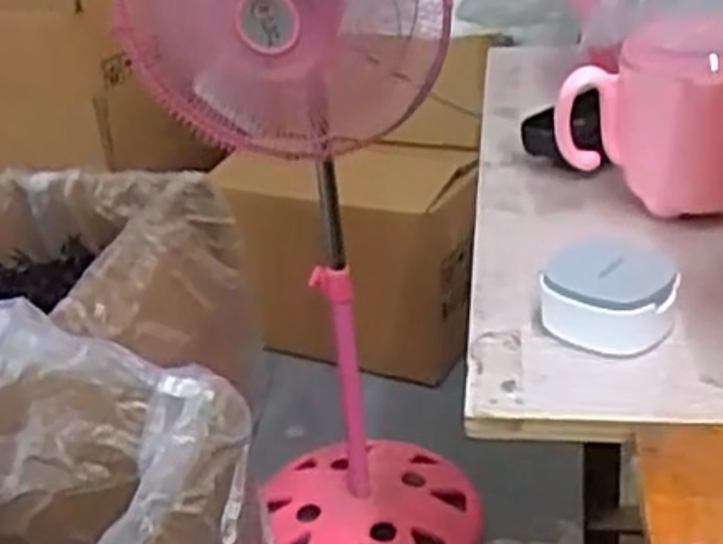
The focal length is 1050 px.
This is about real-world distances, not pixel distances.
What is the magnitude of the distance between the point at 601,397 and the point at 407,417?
1290 mm

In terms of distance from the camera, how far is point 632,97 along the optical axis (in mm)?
534

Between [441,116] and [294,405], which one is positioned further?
[294,405]

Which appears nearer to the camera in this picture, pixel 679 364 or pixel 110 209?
pixel 679 364

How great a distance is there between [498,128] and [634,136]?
0.452 ft

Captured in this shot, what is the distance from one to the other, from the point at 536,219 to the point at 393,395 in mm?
1151

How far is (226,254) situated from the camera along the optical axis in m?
1.359

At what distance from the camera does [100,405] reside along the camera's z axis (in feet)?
2.962

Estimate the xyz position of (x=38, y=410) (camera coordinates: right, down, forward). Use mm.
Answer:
(-281, 120, 914)

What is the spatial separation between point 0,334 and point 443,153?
2.718 feet

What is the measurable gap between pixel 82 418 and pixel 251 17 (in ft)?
1.361

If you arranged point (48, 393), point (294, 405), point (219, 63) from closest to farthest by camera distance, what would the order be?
point (48, 393), point (219, 63), point (294, 405)

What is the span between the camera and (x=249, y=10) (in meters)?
1.016

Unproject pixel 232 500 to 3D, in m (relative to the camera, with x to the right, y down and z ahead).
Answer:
(-0.101, 0.178, 0.832)

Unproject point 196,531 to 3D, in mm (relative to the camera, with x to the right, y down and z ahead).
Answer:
(-123, 193, 793)

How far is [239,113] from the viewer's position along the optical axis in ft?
3.811

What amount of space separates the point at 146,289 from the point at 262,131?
225 millimetres

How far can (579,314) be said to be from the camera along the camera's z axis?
1.481ft

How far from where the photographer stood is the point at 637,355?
1.483 feet

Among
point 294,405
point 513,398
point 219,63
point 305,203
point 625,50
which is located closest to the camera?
point 513,398

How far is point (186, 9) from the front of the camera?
111.5 centimetres

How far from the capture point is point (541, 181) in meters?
0.617

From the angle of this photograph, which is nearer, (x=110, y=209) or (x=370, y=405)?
(x=110, y=209)
